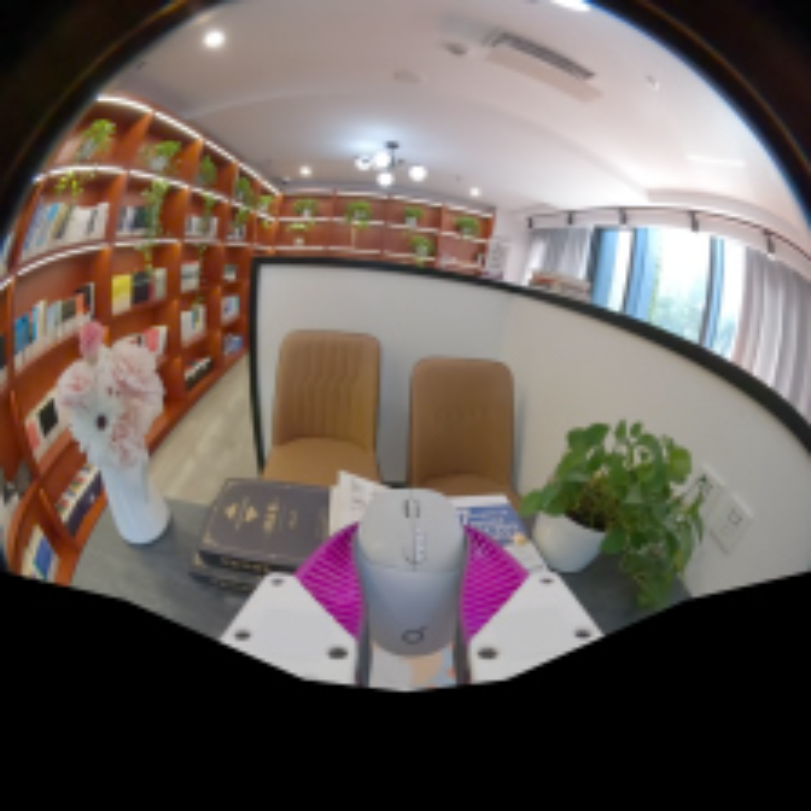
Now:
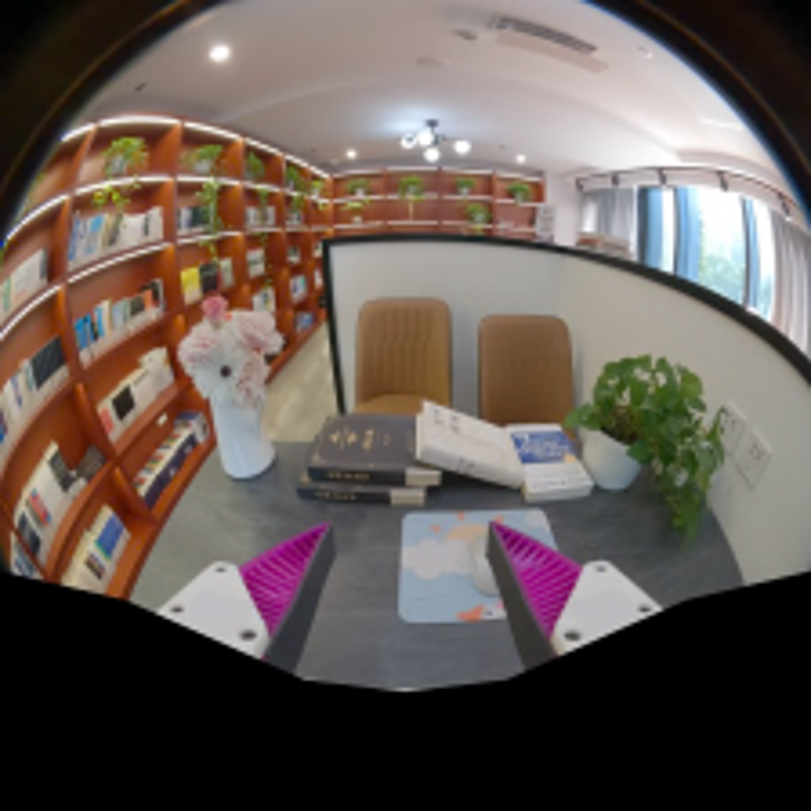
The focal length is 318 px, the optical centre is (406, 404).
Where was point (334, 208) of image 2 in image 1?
[279, 226]
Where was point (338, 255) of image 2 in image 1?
[267, 277]
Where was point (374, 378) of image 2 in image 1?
[293, 418]
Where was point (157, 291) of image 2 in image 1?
[89, 296]
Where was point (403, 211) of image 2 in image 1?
[346, 237]
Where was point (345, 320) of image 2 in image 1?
[267, 350]
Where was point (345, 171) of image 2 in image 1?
[296, 189]
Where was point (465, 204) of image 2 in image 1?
[410, 234]
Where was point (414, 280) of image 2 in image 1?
[345, 311]
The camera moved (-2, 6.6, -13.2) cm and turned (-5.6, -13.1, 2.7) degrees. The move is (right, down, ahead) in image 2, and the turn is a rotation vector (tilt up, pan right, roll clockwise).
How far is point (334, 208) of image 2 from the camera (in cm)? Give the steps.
In image 1: (279, 226)
Lens distortion: too large to triangulate
Estimated depth ≈ 397.2 cm
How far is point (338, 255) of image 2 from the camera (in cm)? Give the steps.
In image 1: (267, 277)
Lens distortion: too large to triangulate
Estimated depth ≈ 134.1 cm
